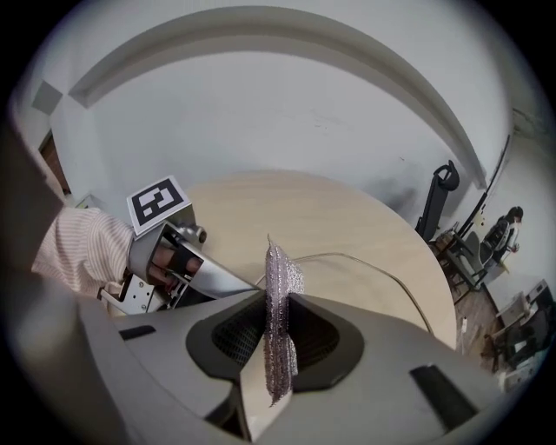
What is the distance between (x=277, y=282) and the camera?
0.101 m

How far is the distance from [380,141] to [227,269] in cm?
101.3

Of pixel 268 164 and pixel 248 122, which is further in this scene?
pixel 268 164

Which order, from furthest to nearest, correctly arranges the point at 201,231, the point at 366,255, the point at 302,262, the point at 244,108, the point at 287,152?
1. the point at 287,152
2. the point at 244,108
3. the point at 366,255
4. the point at 302,262
5. the point at 201,231

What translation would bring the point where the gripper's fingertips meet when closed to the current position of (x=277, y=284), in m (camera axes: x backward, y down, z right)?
(0.006, -0.004, 0.006)

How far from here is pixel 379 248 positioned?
0.315 m

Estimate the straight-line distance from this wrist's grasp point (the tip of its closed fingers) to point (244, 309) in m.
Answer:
0.037

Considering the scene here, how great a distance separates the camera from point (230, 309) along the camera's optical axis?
0.069 metres

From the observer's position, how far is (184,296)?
13.6 centimetres

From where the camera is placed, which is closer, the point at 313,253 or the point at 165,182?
the point at 165,182

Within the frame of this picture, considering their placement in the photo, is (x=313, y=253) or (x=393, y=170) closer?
(x=313, y=253)

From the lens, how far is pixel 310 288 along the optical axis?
0.726ft

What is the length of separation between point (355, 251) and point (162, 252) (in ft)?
1.218

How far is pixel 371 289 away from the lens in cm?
22.1

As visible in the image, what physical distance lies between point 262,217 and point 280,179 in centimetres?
29.7

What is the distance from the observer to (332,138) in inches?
24.28

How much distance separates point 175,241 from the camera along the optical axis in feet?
0.398

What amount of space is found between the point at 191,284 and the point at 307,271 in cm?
20.5

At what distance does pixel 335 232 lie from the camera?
347 millimetres

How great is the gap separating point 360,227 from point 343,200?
0.166m

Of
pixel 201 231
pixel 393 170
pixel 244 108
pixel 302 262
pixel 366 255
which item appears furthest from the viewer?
pixel 393 170

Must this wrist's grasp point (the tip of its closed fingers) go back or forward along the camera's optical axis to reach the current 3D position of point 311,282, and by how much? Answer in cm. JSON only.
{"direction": "forward", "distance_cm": 12.5}

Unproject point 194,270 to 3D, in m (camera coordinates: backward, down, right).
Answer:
(-0.114, 0.047, -0.084)

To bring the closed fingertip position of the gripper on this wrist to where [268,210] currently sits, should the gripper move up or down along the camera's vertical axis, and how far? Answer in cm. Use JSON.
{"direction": "up", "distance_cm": 9.1}

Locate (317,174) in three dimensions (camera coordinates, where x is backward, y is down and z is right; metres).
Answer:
(-0.747, -0.297, 0.235)

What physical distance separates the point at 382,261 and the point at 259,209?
1.213 feet

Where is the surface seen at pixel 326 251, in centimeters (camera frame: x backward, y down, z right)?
(-29.2, 6.5, 11.1)
